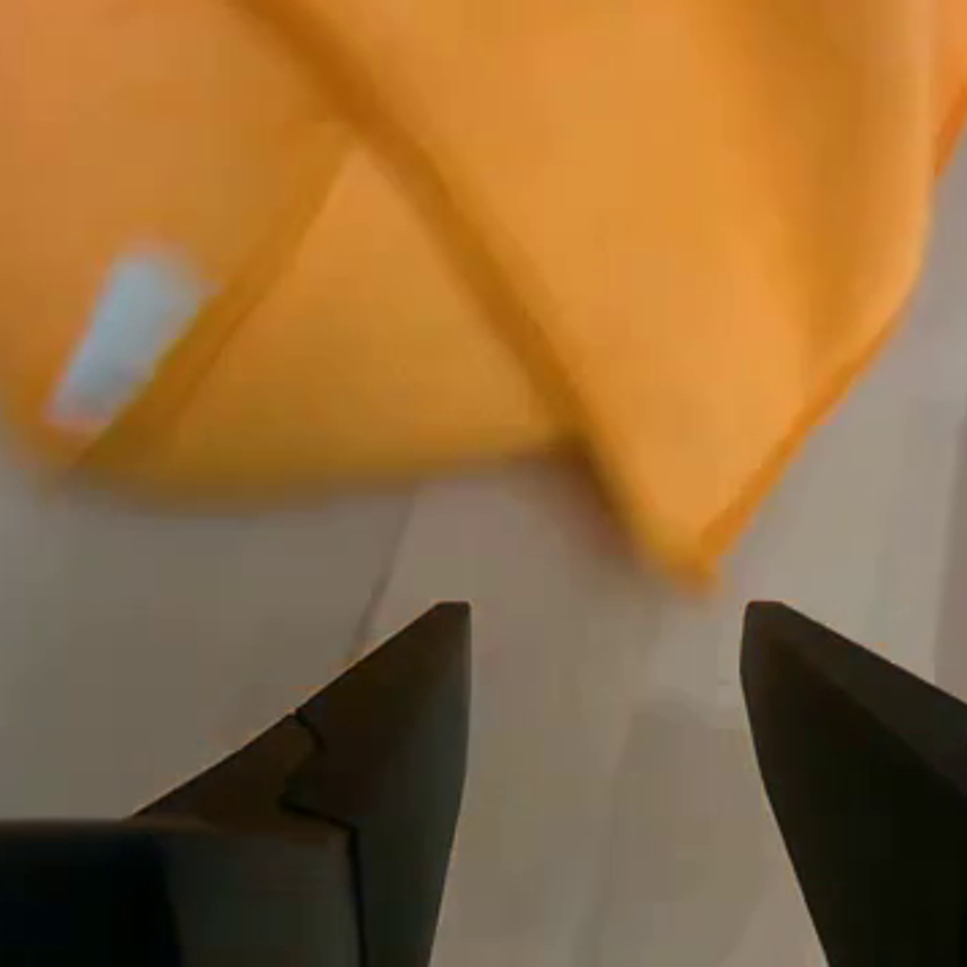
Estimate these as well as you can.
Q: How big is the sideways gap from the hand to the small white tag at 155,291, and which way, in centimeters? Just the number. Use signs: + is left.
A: 5.9
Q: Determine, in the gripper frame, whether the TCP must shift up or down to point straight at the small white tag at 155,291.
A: up
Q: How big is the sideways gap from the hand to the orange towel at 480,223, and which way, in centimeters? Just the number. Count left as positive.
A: 2.0
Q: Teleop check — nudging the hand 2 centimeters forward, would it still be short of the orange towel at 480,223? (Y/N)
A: Y
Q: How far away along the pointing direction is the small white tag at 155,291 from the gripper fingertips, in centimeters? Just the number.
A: 1.5
